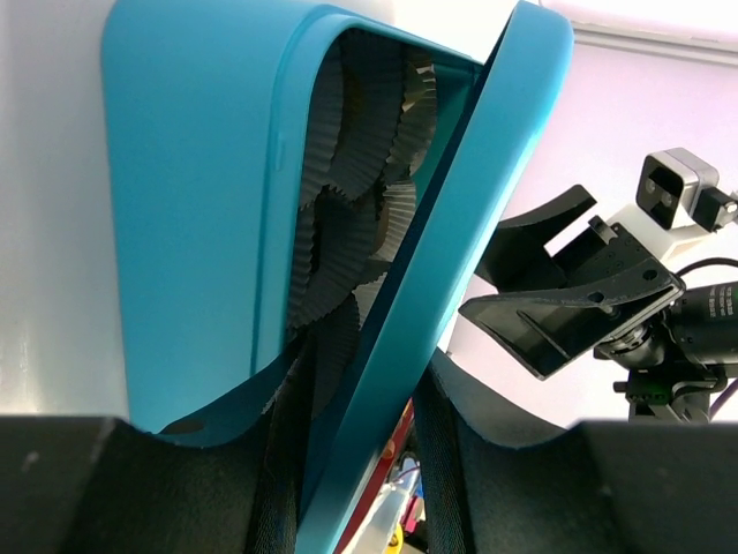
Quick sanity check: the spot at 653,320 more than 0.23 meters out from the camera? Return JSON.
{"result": true}

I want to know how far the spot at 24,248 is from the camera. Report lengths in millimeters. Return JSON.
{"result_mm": 114}

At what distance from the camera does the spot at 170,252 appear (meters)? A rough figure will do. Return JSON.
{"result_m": 0.13}

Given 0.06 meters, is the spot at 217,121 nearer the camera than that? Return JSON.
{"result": false}

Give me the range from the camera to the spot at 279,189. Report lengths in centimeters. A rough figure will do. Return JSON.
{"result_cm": 11}

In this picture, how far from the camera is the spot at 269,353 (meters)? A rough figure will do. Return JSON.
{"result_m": 0.13}

